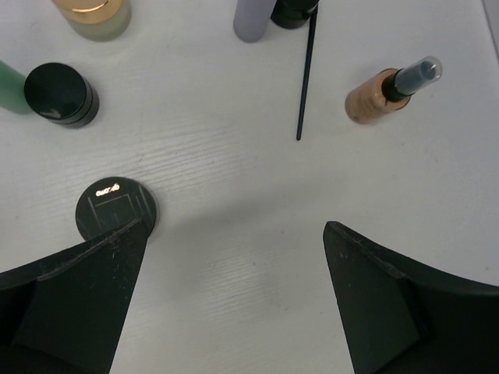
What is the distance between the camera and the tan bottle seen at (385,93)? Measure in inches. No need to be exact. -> 10in
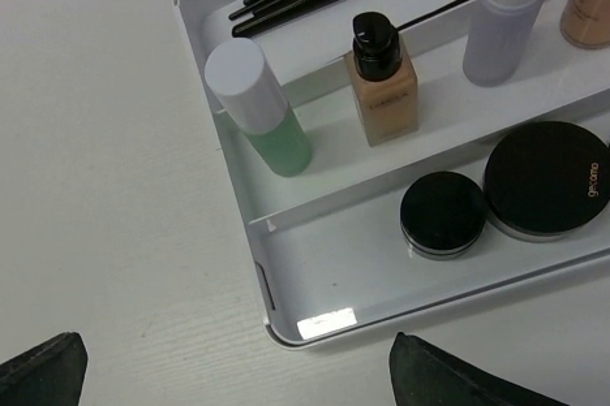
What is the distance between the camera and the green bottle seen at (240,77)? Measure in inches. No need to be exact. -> 9in
